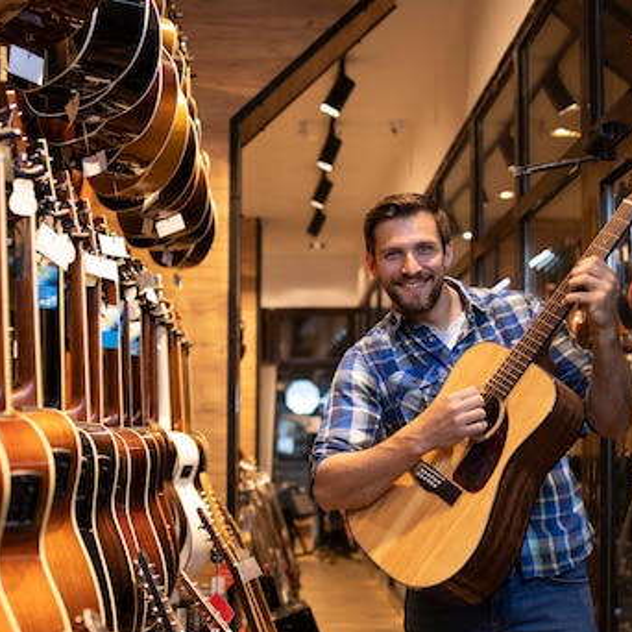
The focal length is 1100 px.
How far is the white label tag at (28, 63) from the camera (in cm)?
188.2
